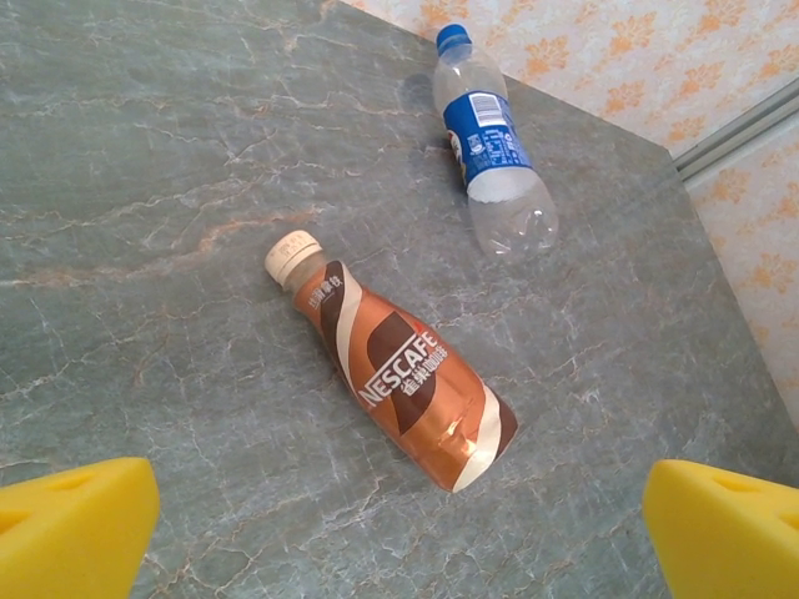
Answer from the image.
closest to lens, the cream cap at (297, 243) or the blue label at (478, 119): The cream cap
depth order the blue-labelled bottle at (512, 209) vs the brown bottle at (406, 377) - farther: The blue-labelled bottle
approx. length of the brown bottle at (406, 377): 16.1 centimeters
